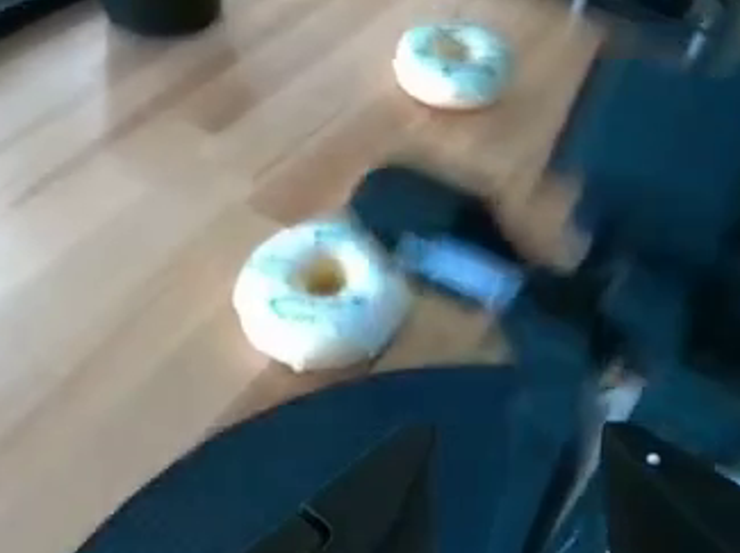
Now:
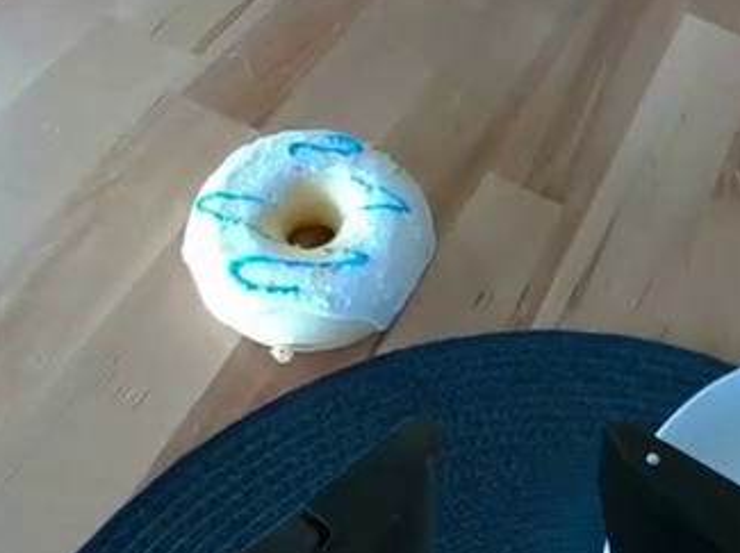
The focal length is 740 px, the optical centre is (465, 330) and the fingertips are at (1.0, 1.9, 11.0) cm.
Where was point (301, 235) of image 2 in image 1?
[318, 288]
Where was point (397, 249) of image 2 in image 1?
[387, 299]
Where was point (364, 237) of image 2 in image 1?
[365, 289]
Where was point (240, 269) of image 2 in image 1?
[275, 304]
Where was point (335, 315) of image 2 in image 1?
[340, 343]
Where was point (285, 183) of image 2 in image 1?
[310, 251]
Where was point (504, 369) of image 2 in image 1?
[479, 385]
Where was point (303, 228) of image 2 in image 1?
[320, 284]
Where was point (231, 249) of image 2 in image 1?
[269, 291]
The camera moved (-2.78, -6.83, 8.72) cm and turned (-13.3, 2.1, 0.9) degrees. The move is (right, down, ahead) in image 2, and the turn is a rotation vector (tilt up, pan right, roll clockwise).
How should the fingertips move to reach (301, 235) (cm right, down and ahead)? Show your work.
In image 1: (318, 288)
Lens distortion: small
Corrected for the turn = (318, 288) rotated by (13.3, -2.1, -0.9) degrees = (281, 112)
Disparity in y = 112 − 235 = -123 px
Pixels from centre = 112 − 330 = -218 px
Depth = (focal length × move down − pixels from centre × move ahead) ÷ disparity = (740 × (-6.83) − (-218) × 8.72) ÷ (-123) = (-5054.2 − (-1900.96)) ÷ (-123) = -3153.24 ÷ (-123) = 25.6 cm
Right of the camera = (x − centre x) × depth ÷ focal length = (301 − 465) × 25.6 ÷ 740 = -5.7 cm
Down from the camera = (y − centre y) × depth ÷ focal length = (235 − 330) × 25.6 ÷ 740 = -3.3 cm
From the fingertips = (right, down, depth) − fingertips = (-5.7, -3.3, 25.6) − (1.0, 1.9, 11.0) = (-6.7, -5.2, 14.6) cm
Between the fingers? no
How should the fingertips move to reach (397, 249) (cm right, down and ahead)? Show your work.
In image 1: (387, 299)
Lens distortion: small
Corrected for the turn = (387, 299) rotated by (13.3, -2.1, -0.9) degrees = (354, 123)
Disparity in y = 123 − 249 = -126 px
Pixels from centre = 123 − 330 = -207 px
Depth = (focal length × move down − pixels from centre × move ahead) ÷ disparity = (740 × (-6.83) − (-207) × 8.72) ÷ (-126) = (-5054.2 − (-1805.04)) ÷ (-126) = -3249.16 ÷ (-126) = 25.8 cm
Right of the camera = (x − centre x) × depth ÷ focal length = (397 − 465) × 25.8 ÷ 740 = -2.4 cm
Down from the camera = (y − centre y) × depth ÷ focal length = (249 − 330) × 25.8 ÷ 740 = -2.8 cm
From the fingertips = (right, down, depth) − fingertips = (-2.4, -2.8, 25.8) − (1.0, 1.9, 11.0) = (-3.4, -4.7, 14.8) cm
Between the fingers? no
